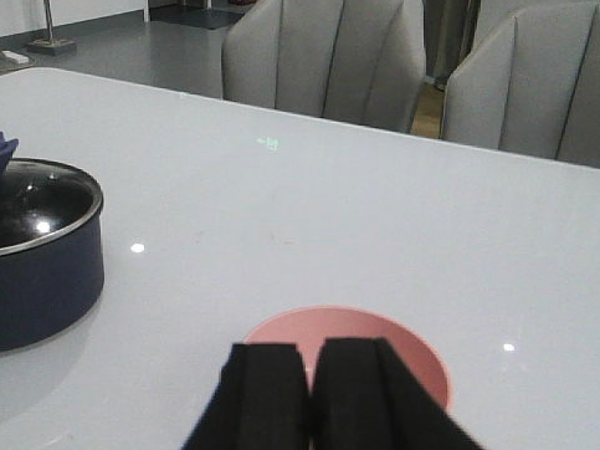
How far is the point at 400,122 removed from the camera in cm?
132.0

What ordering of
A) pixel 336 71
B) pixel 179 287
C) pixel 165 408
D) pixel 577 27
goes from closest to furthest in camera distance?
pixel 165 408, pixel 179 287, pixel 577 27, pixel 336 71

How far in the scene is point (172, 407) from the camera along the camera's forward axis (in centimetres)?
42.0

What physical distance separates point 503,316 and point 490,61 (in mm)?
846

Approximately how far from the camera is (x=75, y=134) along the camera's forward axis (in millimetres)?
856

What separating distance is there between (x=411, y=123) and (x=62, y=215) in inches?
38.53

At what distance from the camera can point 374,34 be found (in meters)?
1.377

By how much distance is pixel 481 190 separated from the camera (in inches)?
30.30

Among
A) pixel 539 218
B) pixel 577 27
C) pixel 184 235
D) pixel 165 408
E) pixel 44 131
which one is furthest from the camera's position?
pixel 577 27

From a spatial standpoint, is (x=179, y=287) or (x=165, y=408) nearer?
(x=165, y=408)

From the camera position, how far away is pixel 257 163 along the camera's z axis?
31.84 inches

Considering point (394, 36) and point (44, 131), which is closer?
point (44, 131)

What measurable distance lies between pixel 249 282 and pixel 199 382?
0.132m

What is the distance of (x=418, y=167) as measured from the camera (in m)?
0.828

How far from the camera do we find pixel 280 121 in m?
0.960

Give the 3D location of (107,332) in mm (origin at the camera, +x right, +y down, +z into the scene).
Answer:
(-152, 85, 484)

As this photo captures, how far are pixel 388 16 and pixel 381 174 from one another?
69.1cm

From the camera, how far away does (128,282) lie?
546 millimetres

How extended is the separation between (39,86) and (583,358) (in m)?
0.925

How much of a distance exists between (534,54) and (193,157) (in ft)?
2.643

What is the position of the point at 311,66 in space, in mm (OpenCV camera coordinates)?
(27, -378, 1460)

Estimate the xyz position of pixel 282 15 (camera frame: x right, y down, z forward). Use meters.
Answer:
(-0.041, -0.490, 1.433)

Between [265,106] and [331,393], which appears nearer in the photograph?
[331,393]
